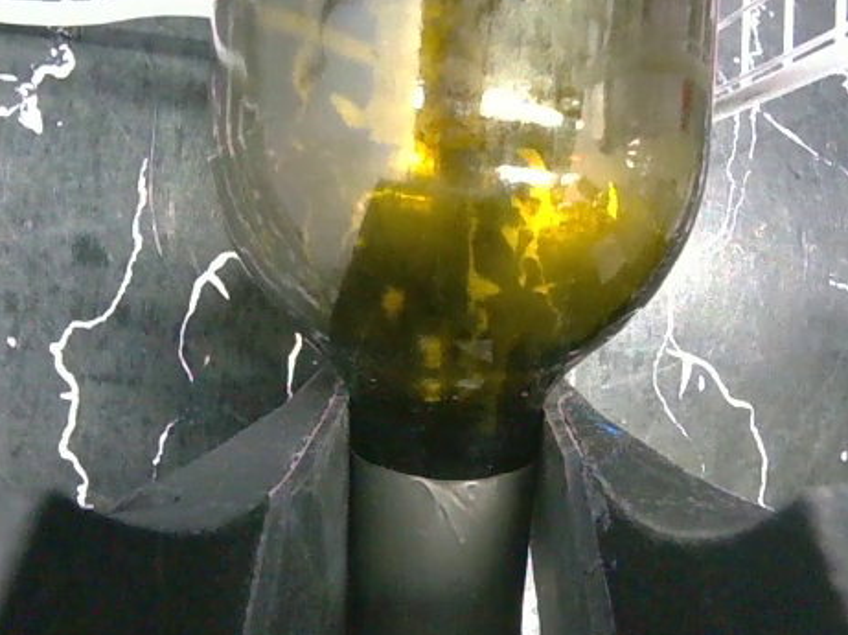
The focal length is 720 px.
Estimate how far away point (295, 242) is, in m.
0.09
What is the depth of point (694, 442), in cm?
17.2
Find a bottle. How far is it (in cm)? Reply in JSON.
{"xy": [466, 32], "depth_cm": 7.8}
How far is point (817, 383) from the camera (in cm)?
17.8
